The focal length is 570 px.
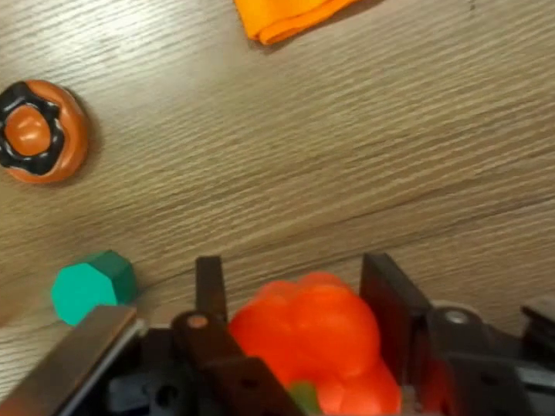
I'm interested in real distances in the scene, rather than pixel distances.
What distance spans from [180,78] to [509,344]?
0.805 ft

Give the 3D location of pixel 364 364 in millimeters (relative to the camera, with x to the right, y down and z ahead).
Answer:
(22, 40, 147)

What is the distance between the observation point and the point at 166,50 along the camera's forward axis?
325 mm

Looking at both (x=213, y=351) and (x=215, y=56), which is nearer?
(x=213, y=351)

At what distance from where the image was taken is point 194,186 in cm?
33.5

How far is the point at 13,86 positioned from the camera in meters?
0.31

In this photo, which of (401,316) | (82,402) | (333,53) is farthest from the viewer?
(333,53)

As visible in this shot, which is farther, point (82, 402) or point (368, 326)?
point (368, 326)

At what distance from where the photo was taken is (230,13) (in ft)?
1.05

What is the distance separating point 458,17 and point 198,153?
0.15 meters

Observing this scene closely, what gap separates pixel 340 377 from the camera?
0.14m

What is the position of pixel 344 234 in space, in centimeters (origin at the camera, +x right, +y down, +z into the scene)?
(3.8, 1.5, 33.5)

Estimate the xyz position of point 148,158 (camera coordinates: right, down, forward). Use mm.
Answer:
(-77, -30, 334)

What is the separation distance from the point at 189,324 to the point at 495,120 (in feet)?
0.82

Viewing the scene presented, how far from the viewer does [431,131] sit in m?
0.33

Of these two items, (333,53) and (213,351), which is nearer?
(213,351)

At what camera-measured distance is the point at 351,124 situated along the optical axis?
1.070 feet

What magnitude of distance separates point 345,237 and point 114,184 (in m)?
0.14

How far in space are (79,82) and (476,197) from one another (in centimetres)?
23.6

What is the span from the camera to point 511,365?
0.355 ft

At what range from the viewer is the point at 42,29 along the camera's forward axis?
32.6 cm

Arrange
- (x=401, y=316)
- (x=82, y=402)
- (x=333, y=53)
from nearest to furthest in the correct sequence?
(x=82, y=402) → (x=401, y=316) → (x=333, y=53)

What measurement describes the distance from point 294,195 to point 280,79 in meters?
0.07
